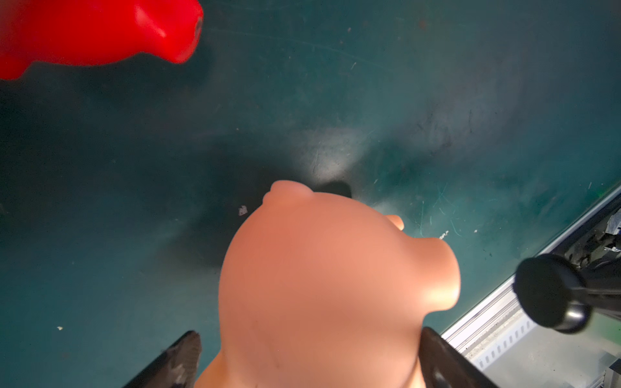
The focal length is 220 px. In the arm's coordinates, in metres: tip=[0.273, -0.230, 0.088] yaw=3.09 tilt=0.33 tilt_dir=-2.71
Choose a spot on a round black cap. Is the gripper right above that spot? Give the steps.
Round black cap: pixel (549, 291)
Spot straight below the gripper: (279, 241)
Offset right in the image ≈ 0.124 m
Offset up in the image ≈ 0.001 m
Image right, in the arm's axes = (cos(yaw), sin(yaw)) = (cos(3.09), sin(3.09)) = (-0.999, 0.052)
Image up, in the arm's axes = (-sin(yaw), cos(yaw)) = (-0.052, -0.999)
Move = offset right × image right + offset up × image up = 0.124 × (-0.999, 0.052) + 0.001 × (-0.052, -0.999) = (-0.124, 0.005) m
Target = tip + move = (0.273, -0.230) + (-0.124, 0.005) = (0.149, -0.225) m
Distance to move = √((-0.124)² + 0.005²) = 0.124 m
Lined up (within 0.02 m)? 0.124 ≥ 0.02, so no
